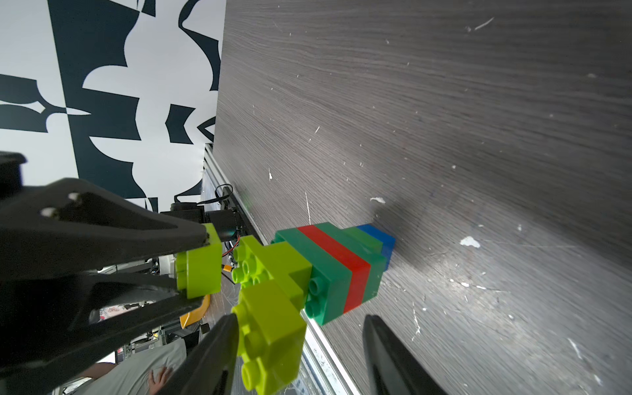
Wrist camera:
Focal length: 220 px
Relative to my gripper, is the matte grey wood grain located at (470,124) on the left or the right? right
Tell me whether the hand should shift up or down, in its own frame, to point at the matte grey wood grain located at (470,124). up
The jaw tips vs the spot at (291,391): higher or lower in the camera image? higher
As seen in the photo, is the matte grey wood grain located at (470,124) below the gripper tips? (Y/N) N
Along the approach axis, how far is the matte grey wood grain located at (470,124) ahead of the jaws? around 9.2 centimetres
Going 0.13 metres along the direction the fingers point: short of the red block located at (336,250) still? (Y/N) N
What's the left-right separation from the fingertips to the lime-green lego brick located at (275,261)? left 2.1 centimetres
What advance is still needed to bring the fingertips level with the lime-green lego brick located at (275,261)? around 4.9 centimetres
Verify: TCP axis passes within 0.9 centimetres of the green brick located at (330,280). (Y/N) N
